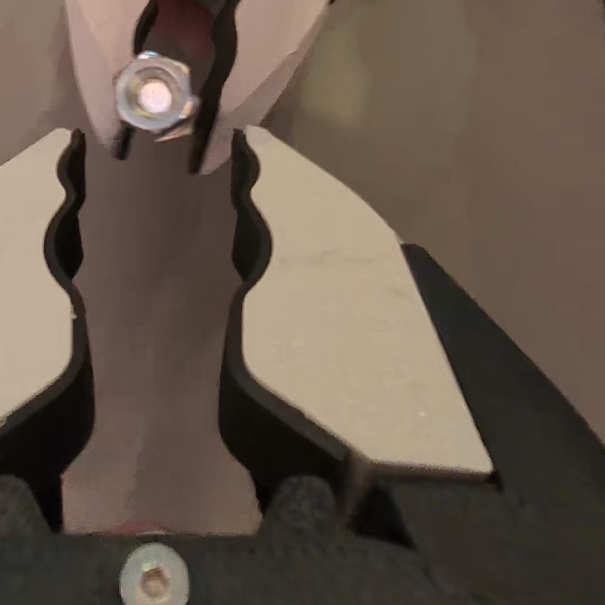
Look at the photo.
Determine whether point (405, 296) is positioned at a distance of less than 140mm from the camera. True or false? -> true
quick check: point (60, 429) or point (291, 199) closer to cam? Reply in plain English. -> The closer one is point (60, 429).
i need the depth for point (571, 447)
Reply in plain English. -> I'd estimate 77mm.
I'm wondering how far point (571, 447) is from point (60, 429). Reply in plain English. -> I get 58mm.
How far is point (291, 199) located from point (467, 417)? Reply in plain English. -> The distance is about 45mm.
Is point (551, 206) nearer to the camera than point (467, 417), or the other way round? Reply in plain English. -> Going with point (467, 417).
